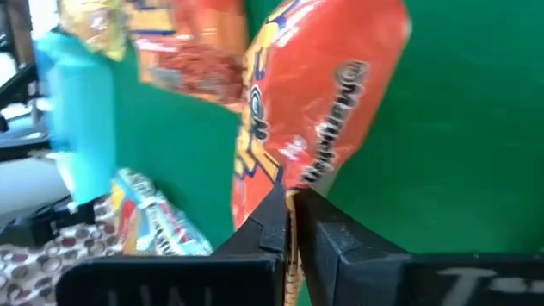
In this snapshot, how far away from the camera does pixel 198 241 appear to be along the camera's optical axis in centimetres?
30.1

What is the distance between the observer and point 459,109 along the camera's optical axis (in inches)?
4.69

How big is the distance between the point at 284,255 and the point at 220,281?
28 millimetres

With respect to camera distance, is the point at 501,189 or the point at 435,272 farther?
the point at 501,189

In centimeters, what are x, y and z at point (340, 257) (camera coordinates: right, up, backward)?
(1.5, -2.2, -6.0)

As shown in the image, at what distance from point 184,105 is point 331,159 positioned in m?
0.228

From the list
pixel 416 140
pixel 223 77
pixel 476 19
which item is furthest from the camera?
pixel 223 77

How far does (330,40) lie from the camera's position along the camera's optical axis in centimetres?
7.8

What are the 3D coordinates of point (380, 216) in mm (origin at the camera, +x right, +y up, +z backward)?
(60, -35, -155)

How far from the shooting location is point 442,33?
0.387 feet

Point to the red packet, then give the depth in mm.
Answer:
(319, 109), 86 mm

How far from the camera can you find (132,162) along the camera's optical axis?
0.441 meters

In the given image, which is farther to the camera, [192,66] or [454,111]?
[192,66]

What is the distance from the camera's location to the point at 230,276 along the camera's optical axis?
1.39 inches

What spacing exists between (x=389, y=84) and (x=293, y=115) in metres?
0.074

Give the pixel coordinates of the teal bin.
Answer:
(78,118)

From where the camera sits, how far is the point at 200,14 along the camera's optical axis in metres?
0.183

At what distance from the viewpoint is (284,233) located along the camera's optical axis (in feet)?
0.227

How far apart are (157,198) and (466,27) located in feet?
1.106
